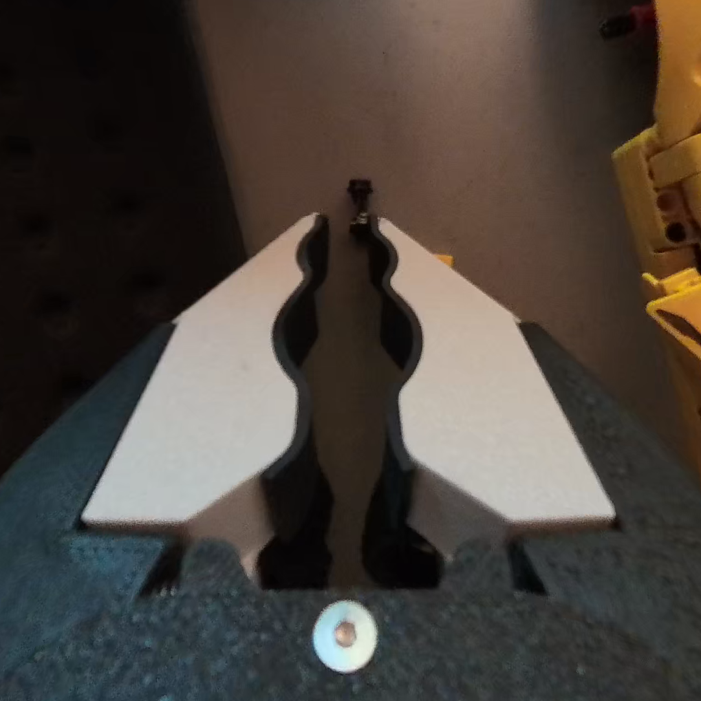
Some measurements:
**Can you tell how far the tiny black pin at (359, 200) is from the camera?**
14.8 cm

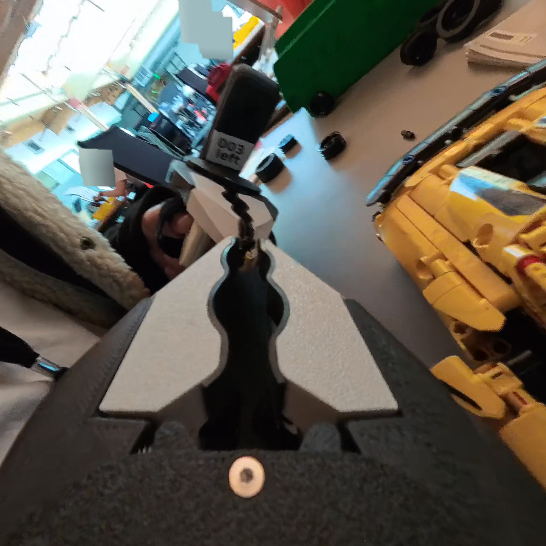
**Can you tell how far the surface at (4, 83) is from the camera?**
389.3 cm

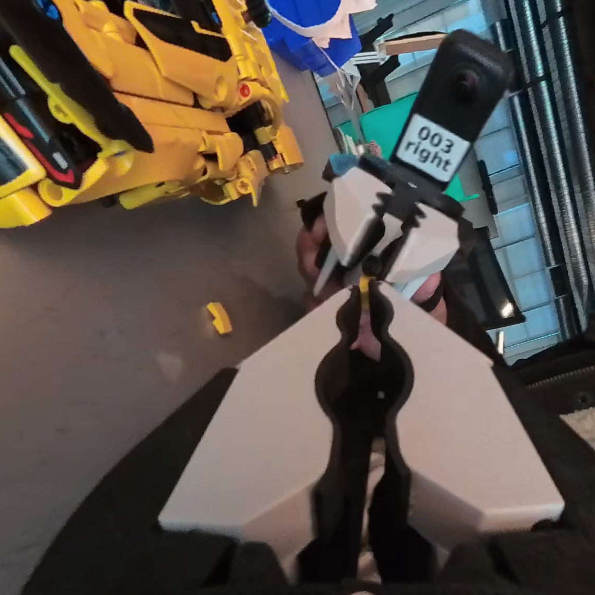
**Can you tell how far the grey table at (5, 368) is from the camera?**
12.9 cm

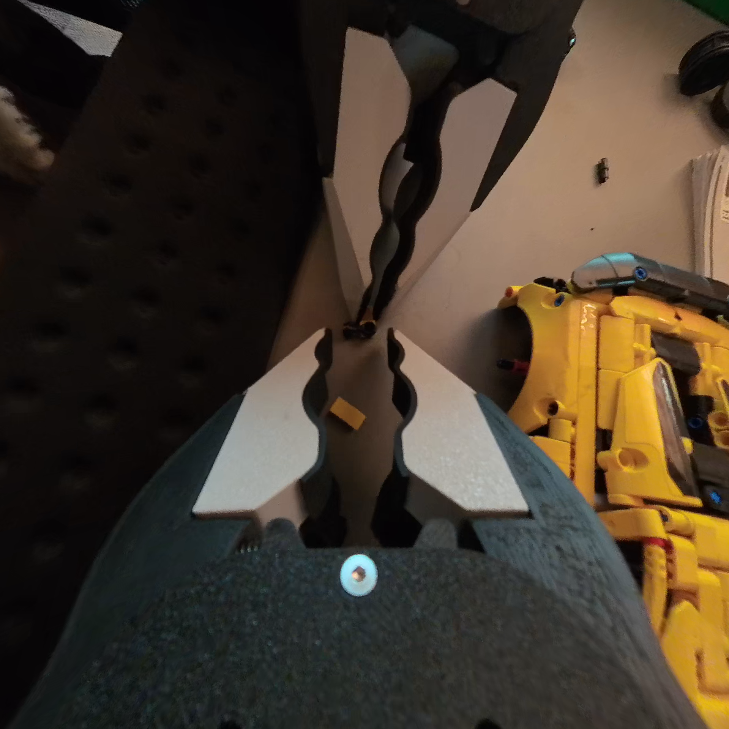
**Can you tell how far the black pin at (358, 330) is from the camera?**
15.4 cm

